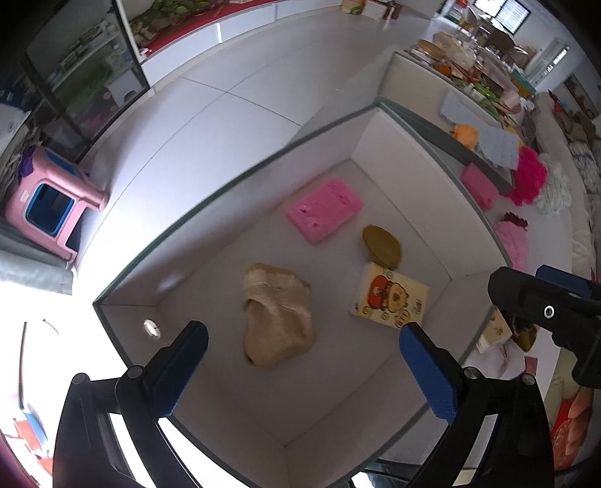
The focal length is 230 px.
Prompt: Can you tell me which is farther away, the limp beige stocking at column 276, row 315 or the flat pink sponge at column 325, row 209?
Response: The flat pink sponge.

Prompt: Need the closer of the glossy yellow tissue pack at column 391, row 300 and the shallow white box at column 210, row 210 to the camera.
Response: The shallow white box.

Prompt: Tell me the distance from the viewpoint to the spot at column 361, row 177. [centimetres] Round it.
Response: 25 cm.

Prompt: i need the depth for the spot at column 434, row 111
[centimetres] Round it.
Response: 29 cm.

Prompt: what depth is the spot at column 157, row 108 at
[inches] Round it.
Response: 32 in.

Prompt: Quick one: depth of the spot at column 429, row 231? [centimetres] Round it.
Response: 23 cm.

